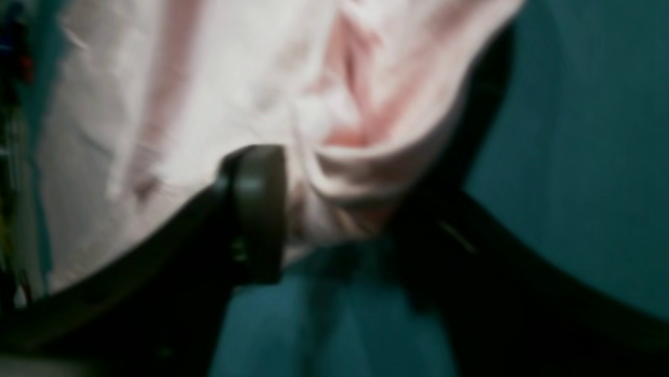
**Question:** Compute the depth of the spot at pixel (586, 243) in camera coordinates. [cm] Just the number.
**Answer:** 8.7

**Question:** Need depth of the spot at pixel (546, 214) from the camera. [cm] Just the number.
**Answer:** 9.3

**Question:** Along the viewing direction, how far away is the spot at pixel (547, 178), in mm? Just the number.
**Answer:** 92

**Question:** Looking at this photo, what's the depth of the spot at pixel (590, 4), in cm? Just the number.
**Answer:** 8.3

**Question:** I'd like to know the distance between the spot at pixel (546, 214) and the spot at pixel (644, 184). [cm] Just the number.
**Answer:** 2.2

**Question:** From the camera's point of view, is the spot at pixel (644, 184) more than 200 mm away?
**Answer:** no

